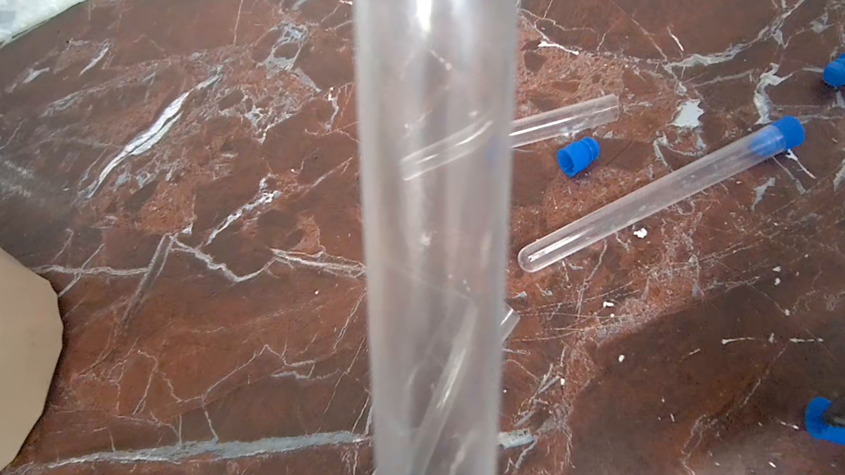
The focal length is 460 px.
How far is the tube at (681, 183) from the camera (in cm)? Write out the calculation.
Actual span ≈ 16.0 cm
Endpoints: (519, 262), (801, 126)
Apparent span = √((801 - 519)² + (262 - 126)²) = 313 px
Depth = focal length · actual span / apparent span = 460 · 16.0 / 313 = 23.5 cm
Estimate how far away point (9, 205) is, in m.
0.34
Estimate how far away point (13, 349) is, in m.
0.25
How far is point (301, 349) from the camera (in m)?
0.26
